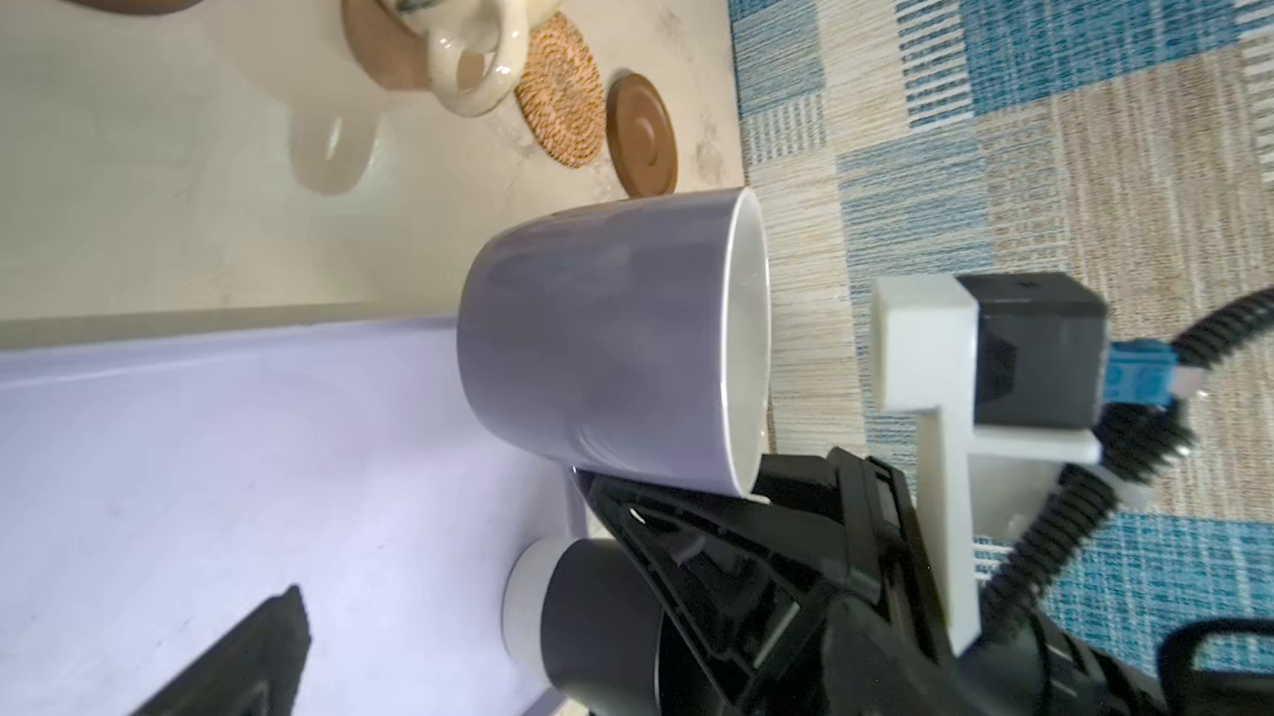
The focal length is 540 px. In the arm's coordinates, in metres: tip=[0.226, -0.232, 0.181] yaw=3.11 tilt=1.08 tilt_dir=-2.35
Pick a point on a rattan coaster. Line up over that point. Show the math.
Rattan coaster: pixel (558, 91)
Going straight down, the gripper lands at: (191, 548)
Offset right in the image ≈ 0.189 m
Offset up in the image ≈ 0.268 m
Image right, in the arm's axes = (cos(yaw), sin(yaw)) = (cos(3.11), sin(3.11)) = (-1.000, 0.032)
Image up, in the arm's axes = (-sin(yaw), cos(yaw)) = (-0.032, -1.000)
Move = offset right × image right + offset up × image up = 0.189 × (-1.000, 0.032) + 0.268 × (-0.032, -1.000) = (-0.198, -0.262) m
Target = tip + move = (0.226, -0.232) + (-0.198, -0.262) = (0.028, -0.494) m
Length of the move = √((-0.198)² + (-0.262)²) = 0.328 m
Lined up already (within 0.02 m)? 0.328 ≥ 0.02, so no
